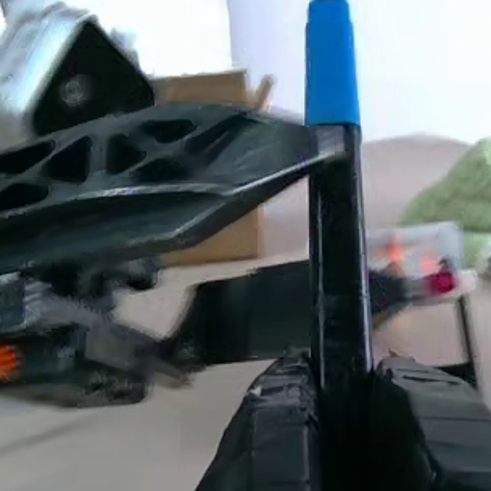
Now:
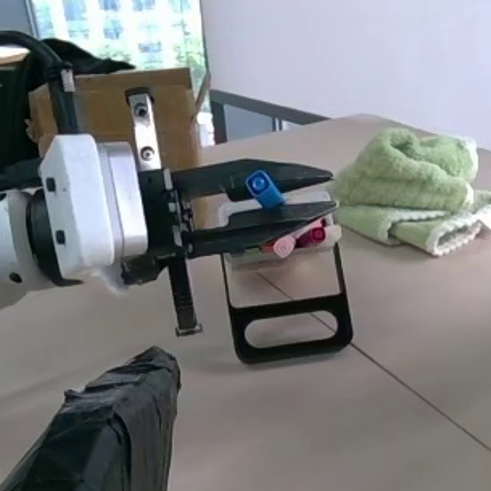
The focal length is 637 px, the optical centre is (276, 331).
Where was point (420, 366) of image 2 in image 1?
out of view
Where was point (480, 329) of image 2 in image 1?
out of view
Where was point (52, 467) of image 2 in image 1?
on the gripper
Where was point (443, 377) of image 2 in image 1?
out of view
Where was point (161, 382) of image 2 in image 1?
on the gripper
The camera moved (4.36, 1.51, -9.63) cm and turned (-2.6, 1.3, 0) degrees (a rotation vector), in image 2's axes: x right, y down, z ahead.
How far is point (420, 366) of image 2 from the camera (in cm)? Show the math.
Match in image 1: out of view, so can't triangulate
Depth ≈ 39.7 cm
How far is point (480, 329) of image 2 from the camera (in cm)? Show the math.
Match in image 1: out of view, so can't triangulate
Depth ≈ 42.9 cm
